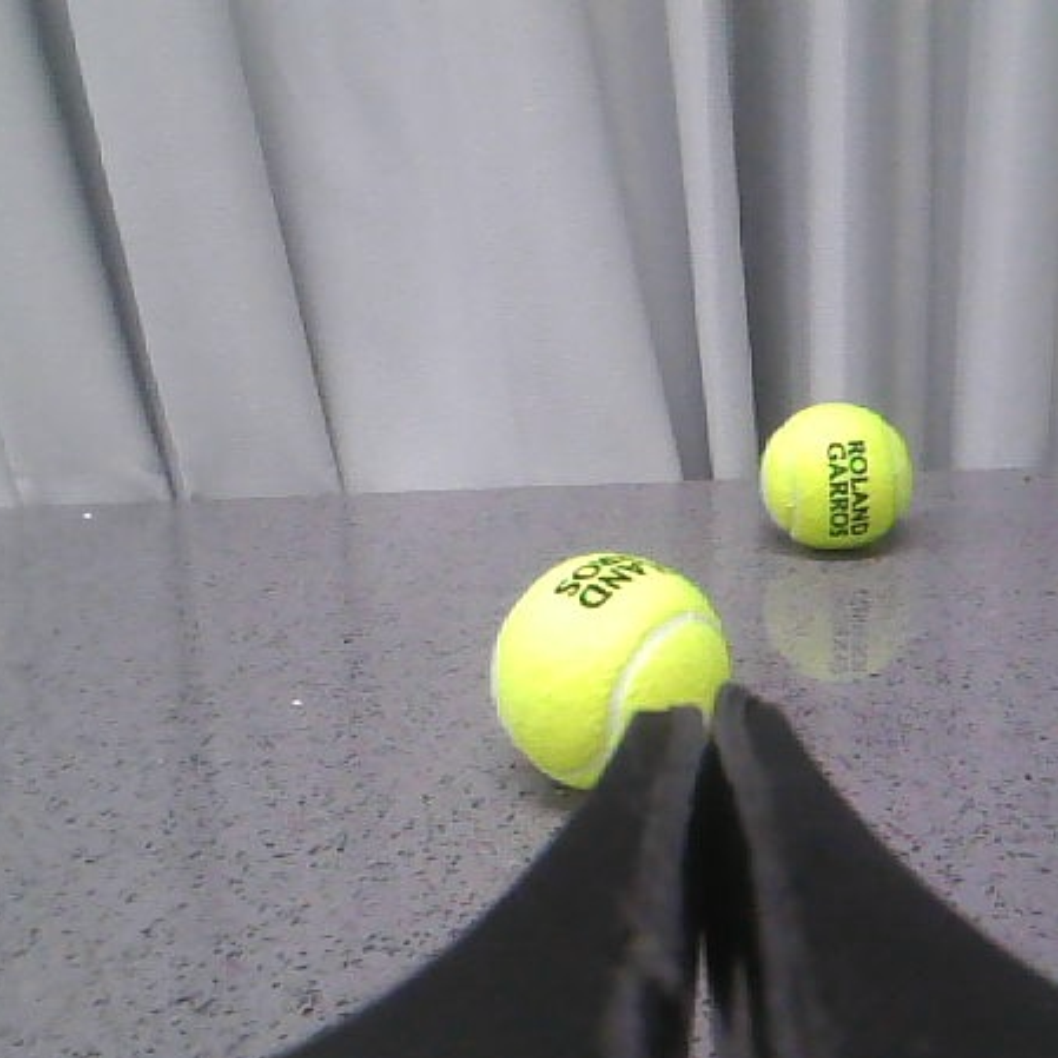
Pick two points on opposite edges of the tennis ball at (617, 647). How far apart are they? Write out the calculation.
Actual size ≈ 6.8 cm
Edge pixels: (500, 721), (704, 594)
Apparent size = sqrt((704 - 500)^2 + (721 - 594)^2) = 240 px
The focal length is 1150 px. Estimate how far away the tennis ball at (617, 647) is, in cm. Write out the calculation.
Distance = focal length * actual size / apparent size = 1150 * 6.8 / 240 = 32.6 cm
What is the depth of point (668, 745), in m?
0.109
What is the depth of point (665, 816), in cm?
9.5
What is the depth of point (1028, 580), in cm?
48.6
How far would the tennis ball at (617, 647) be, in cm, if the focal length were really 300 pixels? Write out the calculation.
Distance = focal length * actual size / apparent size = 300 * 6.8 / 240 = 8.5 cm
